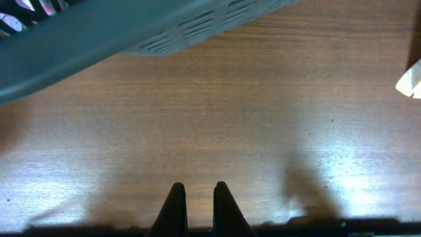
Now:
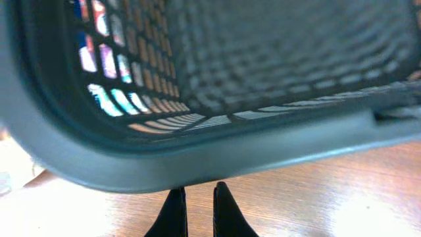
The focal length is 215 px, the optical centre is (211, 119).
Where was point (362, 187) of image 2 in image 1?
[327, 102]
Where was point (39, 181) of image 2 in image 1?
out of view
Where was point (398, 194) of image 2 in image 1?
[360, 103]
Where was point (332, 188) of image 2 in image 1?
[298, 108]
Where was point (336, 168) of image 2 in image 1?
[301, 88]
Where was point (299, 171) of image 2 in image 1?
[265, 96]
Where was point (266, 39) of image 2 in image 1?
out of view
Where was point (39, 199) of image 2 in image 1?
out of view
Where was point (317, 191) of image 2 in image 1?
[284, 114]
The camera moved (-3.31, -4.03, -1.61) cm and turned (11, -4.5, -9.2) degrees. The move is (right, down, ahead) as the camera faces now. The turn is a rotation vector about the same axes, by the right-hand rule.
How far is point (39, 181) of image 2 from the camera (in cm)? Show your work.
In image 1: out of view, so can't triangulate
Depth: about 38.0 cm
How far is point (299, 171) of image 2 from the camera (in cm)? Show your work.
In image 1: (265, 96)
Lens distortion: small
Corrected for the turn = (265, 96) rotated by (-11, 4.5, 9.2) degrees = (283, 148)
Parallax in y = 148 - 171 = -23 px
Pixels from centre = 148 - 119 = 29 px
Depth = (focal length * move down - pixels from centre * move ahead) / parallax = (215 * (-4.03) - 29 * (-1.61)) / (-23) = (-866.45 - (-46.69)) / (-23) = -819.76 / (-23) = 35.6 cm
